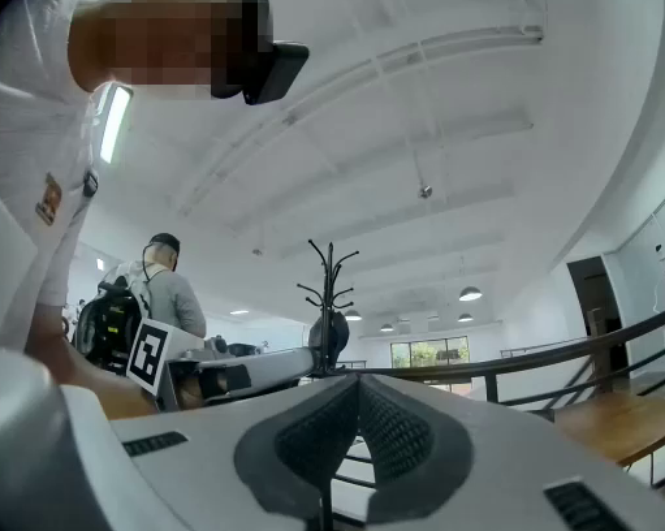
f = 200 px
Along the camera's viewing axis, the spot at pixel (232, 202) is 421.4cm out.
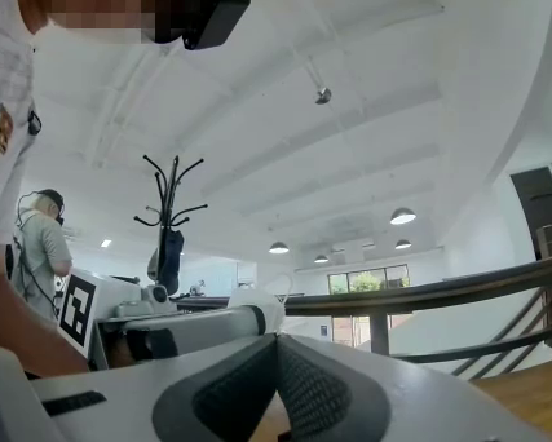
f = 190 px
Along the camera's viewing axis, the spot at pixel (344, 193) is 596.8cm out.
